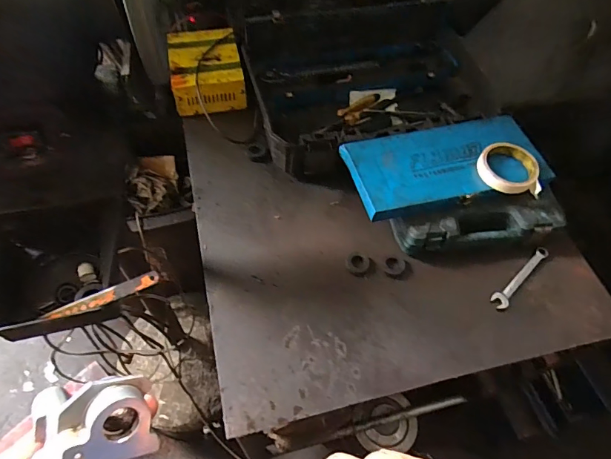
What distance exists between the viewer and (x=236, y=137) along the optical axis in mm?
811

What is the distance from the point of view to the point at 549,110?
145.2 centimetres

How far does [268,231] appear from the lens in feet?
2.361

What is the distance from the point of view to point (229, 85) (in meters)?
0.817

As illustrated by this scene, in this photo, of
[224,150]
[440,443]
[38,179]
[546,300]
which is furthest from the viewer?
[440,443]

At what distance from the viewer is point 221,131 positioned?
81.7cm

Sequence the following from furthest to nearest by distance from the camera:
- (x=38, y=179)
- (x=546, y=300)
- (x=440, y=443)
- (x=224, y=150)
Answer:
(x=440, y=443) → (x=224, y=150) → (x=546, y=300) → (x=38, y=179)

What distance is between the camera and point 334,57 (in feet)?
2.943

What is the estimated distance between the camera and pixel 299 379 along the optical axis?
573 millimetres

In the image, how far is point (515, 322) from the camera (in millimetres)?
643

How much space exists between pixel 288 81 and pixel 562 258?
1.975 feet

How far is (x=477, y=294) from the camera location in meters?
0.662

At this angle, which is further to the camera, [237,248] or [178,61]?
[178,61]

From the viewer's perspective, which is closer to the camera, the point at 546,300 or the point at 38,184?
the point at 38,184

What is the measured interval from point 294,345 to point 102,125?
38.2cm

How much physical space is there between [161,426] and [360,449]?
1.783 ft

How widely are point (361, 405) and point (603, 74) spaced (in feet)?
4.161

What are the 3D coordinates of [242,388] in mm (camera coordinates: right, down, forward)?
(-86, 219, 568)

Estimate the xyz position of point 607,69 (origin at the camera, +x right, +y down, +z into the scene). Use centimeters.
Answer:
(94.7, -50.2, 131.6)

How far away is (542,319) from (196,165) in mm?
636

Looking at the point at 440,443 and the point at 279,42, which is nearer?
the point at 279,42

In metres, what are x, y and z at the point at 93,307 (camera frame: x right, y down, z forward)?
(-0.193, 0.071, 0.376)

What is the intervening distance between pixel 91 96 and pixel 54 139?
0.053 m
